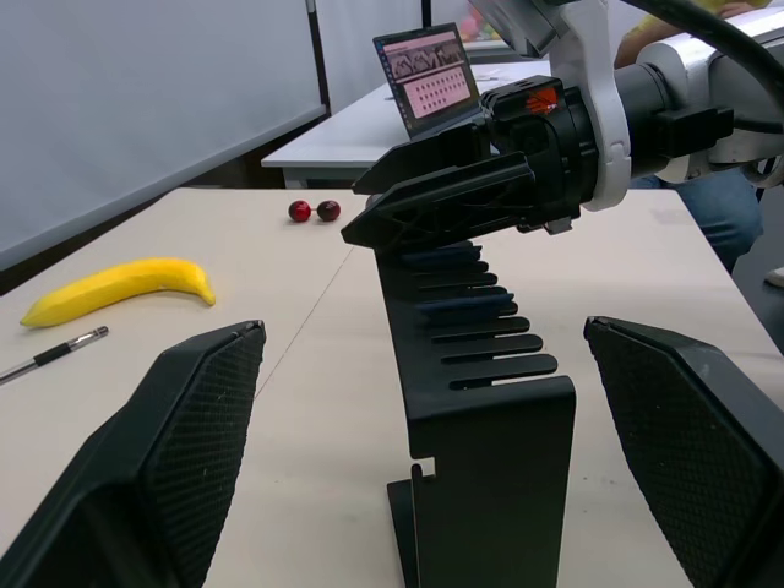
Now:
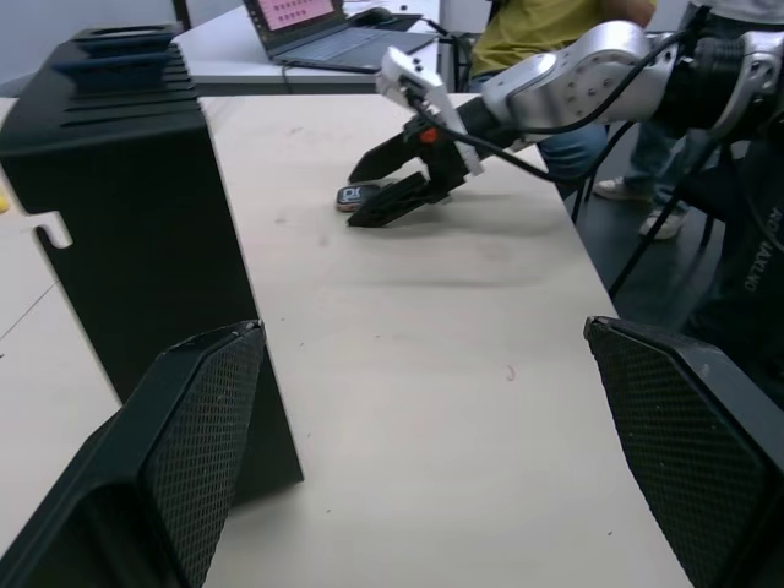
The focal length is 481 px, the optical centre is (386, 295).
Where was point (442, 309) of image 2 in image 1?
hidden
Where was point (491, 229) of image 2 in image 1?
hidden
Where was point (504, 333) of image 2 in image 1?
hidden
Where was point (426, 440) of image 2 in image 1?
out of view
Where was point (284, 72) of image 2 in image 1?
hidden
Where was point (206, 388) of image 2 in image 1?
on the gripper
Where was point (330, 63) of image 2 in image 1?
hidden
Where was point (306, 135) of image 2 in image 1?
hidden
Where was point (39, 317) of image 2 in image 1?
hidden
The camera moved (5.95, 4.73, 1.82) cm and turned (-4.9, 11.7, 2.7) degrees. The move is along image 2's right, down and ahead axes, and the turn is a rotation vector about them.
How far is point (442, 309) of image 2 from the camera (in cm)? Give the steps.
In image 1: hidden, so can't triangulate
Estimated depth ≈ 32.5 cm
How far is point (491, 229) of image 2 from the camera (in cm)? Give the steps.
In image 1: hidden, so can't triangulate
Estimated depth ≈ 40.7 cm
